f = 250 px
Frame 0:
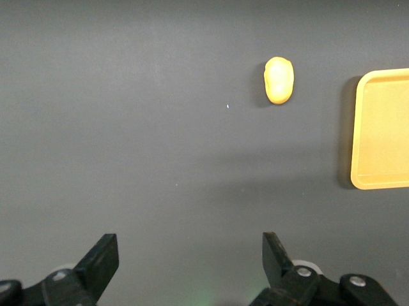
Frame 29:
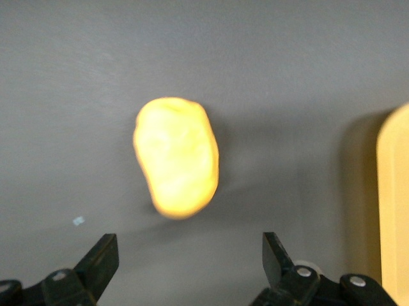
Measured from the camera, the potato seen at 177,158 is 0.182 meters away.
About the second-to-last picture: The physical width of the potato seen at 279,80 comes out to 0.061 meters.
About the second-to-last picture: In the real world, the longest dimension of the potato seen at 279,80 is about 0.094 meters.
